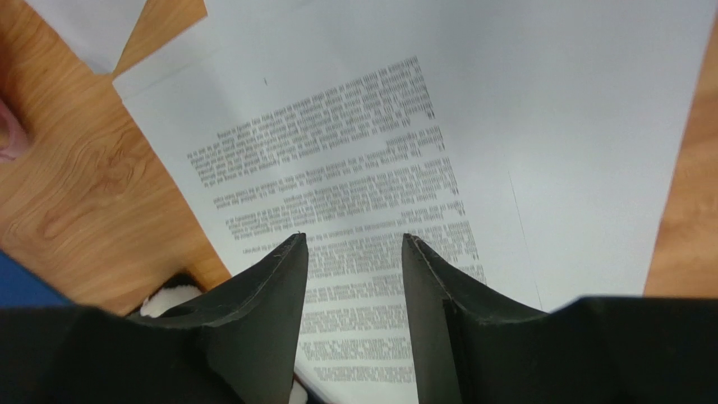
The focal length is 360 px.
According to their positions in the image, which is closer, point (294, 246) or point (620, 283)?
point (294, 246)

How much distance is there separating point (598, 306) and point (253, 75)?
0.637 feet

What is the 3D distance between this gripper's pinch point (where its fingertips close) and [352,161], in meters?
0.064

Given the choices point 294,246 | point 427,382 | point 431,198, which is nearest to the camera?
point 427,382

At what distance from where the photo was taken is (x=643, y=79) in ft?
0.469

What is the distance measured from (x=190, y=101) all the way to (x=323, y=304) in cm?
16.3

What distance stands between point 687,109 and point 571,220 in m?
0.064

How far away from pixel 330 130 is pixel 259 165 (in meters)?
0.054

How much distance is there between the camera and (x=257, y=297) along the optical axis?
8.3 cm

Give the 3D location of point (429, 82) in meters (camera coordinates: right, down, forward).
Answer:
(0.035, -0.055, 0.168)

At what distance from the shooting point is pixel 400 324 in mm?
250

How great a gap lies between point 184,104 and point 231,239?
9.7 centimetres

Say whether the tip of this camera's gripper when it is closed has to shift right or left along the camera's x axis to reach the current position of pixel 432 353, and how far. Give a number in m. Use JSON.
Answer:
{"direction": "right", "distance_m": 0.020}

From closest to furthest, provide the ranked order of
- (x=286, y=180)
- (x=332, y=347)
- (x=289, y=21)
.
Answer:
(x=289, y=21) → (x=286, y=180) → (x=332, y=347)

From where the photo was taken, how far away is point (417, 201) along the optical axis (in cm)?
20.0

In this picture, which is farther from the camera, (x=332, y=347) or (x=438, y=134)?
(x=332, y=347)

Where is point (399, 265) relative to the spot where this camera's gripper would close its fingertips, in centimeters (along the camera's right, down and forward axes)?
(2.9, 2.3, 7.6)

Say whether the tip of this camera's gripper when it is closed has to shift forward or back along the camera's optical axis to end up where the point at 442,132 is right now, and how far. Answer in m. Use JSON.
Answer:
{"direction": "forward", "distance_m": 0.028}

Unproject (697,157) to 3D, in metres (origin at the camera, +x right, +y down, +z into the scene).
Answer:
(0.144, -0.018, 0.150)

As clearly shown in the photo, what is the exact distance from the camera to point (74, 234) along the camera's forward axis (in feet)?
1.067

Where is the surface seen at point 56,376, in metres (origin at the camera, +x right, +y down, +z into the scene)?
(-0.026, 0.015, 0.032)

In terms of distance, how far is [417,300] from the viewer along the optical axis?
4.31 inches

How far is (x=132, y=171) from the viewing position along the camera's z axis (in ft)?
0.860

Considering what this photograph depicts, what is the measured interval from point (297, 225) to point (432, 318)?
0.516 ft

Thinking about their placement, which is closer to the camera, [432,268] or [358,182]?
[432,268]

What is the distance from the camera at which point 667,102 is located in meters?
0.144

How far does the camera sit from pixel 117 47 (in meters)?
0.213
